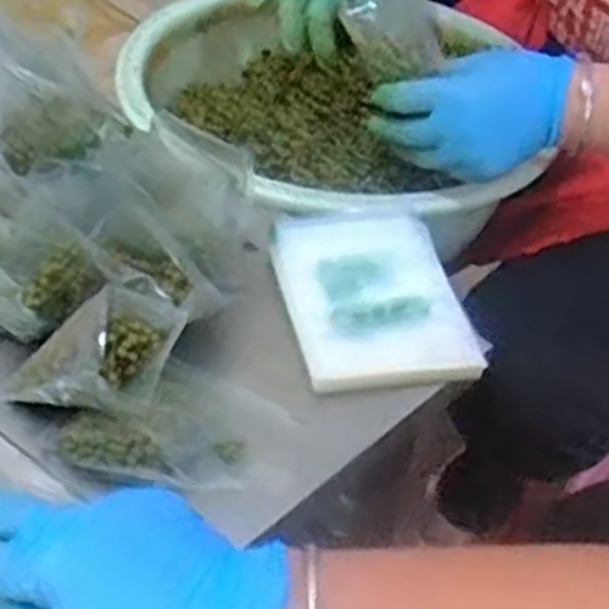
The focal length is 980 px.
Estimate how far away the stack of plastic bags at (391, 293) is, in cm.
65.7
